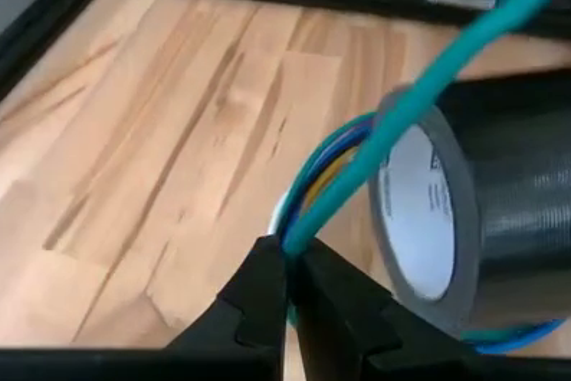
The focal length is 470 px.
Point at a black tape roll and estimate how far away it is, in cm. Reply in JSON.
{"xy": [532, 183], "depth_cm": 15.0}
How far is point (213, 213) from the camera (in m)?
0.265
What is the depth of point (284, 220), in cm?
24.5
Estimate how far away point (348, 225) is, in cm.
25.5
